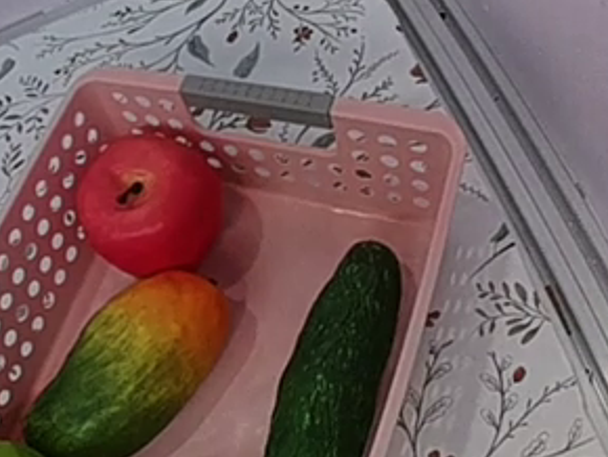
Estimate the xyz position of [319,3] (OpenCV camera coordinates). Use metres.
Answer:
(0.012, -0.154, 0.474)

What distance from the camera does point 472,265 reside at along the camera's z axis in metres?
0.367

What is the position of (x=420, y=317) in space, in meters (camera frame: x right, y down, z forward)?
(0.045, 0.034, 0.273)

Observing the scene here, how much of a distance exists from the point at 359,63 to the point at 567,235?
0.547ft

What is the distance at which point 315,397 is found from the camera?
1.004ft

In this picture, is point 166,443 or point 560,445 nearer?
point 560,445

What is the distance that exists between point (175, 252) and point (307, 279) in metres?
0.072

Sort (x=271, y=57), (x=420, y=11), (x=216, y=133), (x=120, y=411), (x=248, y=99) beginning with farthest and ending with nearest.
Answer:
(x=420, y=11) → (x=271, y=57) → (x=216, y=133) → (x=248, y=99) → (x=120, y=411)

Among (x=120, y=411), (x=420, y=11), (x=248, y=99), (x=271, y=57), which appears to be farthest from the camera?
(x=420, y=11)

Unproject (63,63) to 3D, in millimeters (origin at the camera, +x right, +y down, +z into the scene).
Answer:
(-175, -119, 492)

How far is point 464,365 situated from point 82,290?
0.213 meters

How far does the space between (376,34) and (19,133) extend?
253 mm

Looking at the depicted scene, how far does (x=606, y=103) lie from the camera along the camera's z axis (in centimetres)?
33.8

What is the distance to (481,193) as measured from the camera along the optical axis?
38.6 cm

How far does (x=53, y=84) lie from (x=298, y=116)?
0.238m

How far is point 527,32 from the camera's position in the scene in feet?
1.333

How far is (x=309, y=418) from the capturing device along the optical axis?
0.994 ft

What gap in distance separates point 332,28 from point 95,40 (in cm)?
17.6

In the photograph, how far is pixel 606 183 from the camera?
372 millimetres

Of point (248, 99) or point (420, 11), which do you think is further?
point (420, 11)

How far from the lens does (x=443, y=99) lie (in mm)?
441

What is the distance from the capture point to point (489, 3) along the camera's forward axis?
17.60 inches

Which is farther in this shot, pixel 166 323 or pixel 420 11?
pixel 420 11
